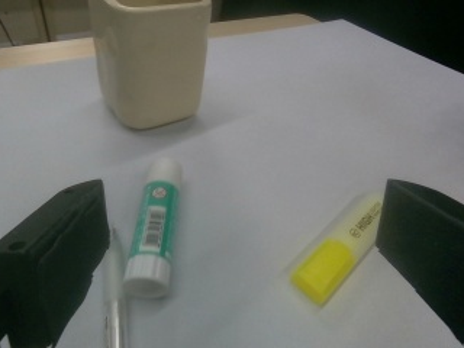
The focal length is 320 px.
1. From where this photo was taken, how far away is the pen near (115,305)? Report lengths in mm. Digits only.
178
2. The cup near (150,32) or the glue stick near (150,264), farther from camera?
cup
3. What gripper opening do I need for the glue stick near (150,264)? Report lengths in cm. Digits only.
2.3
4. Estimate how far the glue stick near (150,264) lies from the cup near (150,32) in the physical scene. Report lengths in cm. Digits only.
16.1
